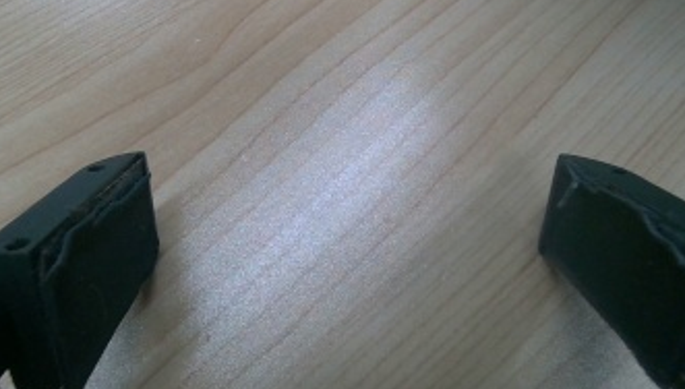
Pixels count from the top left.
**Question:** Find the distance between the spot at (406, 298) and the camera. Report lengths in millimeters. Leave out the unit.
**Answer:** 98

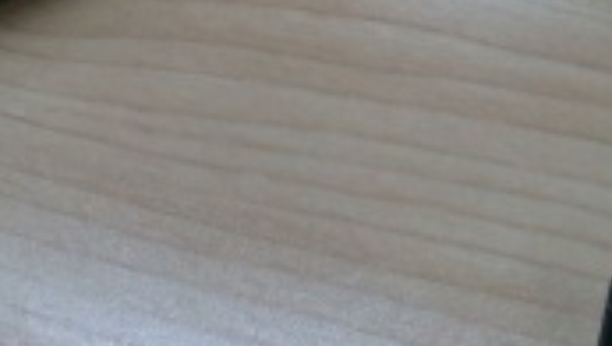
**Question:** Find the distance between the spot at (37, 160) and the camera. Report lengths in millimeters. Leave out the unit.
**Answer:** 113

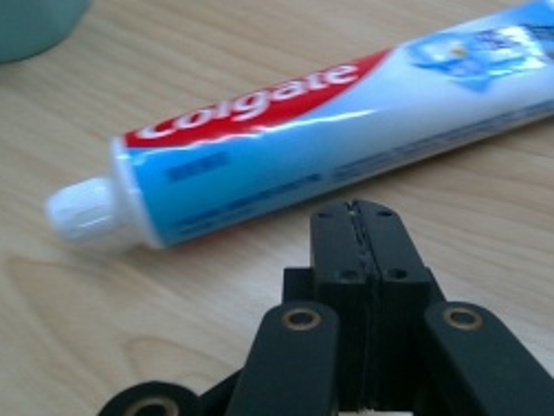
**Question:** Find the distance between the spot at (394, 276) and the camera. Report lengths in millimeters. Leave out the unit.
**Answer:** 79

